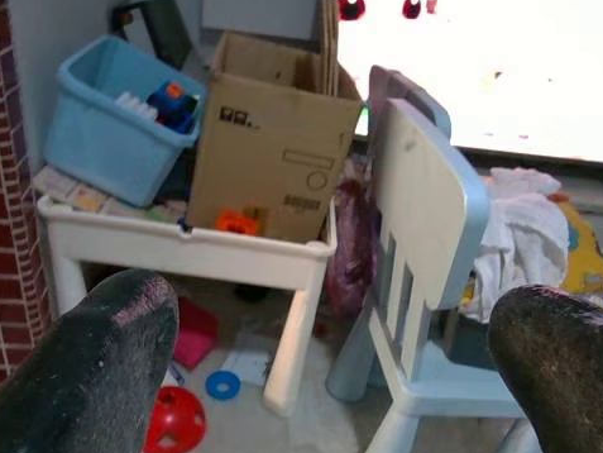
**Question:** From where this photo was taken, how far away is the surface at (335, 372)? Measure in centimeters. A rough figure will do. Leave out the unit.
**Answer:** 110

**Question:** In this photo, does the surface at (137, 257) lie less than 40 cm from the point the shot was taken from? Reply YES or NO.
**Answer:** NO

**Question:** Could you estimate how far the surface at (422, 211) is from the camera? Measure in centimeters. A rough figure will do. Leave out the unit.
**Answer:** 71

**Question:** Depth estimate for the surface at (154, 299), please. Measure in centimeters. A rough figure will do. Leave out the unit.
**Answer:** 9

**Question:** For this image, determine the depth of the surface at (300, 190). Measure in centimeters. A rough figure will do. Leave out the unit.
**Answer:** 93

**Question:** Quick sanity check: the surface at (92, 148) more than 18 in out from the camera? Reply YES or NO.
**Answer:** YES

